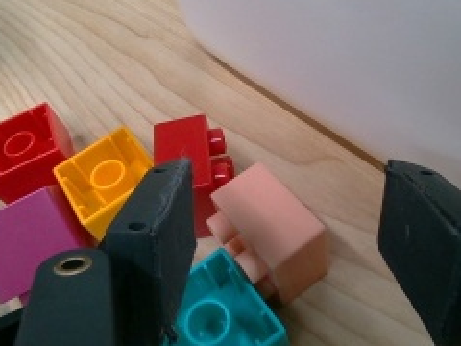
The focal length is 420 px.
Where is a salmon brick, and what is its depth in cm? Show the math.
Location: (277, 227)
Edges: (238, 259), (302, 207)
Size in pixels = √((302 - 238)² + (259 - 207)²) = 82 px
Real size ≈ 2.4 cm
Distance = focal length · real size / size in pixels = 420 · 2.4 / 82 = 12.3 cm
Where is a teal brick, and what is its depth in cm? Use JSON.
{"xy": [219, 325], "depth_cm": 12.1}
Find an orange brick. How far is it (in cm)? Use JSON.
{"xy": [104, 173], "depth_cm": 15.4}
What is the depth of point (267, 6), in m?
0.137
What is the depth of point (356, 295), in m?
0.134
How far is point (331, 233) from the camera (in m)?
0.148
